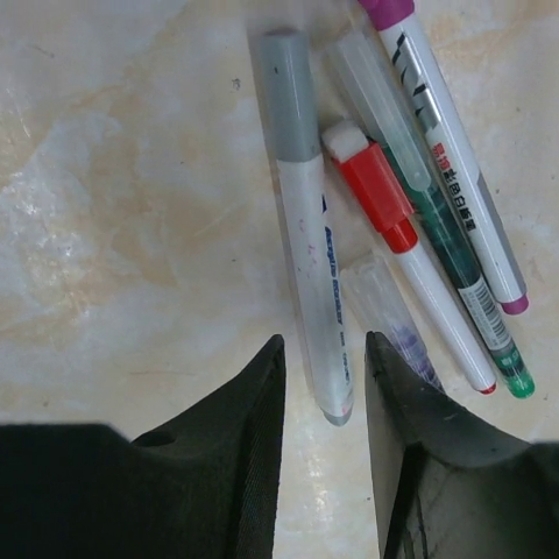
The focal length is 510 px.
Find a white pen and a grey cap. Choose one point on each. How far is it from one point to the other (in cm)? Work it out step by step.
White pen: at (290, 110), depth ≈ 12.6 cm
Grey cap: at (284, 49), depth ≈ 12.1 cm
Difference across the image ≈ 1.3 cm
Depth difference = 12.6 - 12.1 = 0.5 cm
Straight-line distance = √(difference across the image² + depth difference²) = √(1.3² + 0.5²) = 1.4 cm
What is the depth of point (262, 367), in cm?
11.4
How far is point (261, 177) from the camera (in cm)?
14.1
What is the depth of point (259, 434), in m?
0.086
